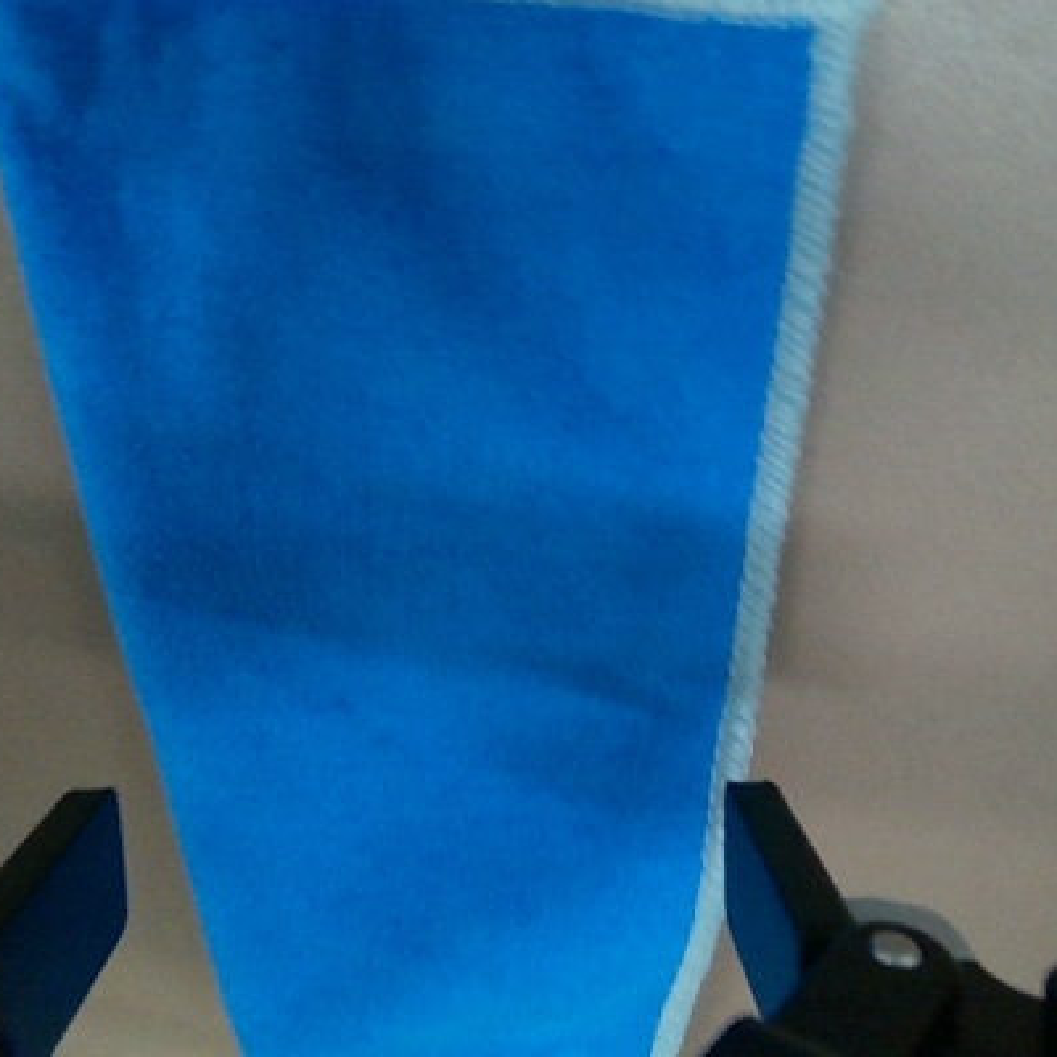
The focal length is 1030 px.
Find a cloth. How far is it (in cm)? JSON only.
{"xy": [426, 476], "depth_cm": 18.0}
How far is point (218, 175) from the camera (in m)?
0.162
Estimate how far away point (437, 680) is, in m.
0.196
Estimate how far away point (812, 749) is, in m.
0.198
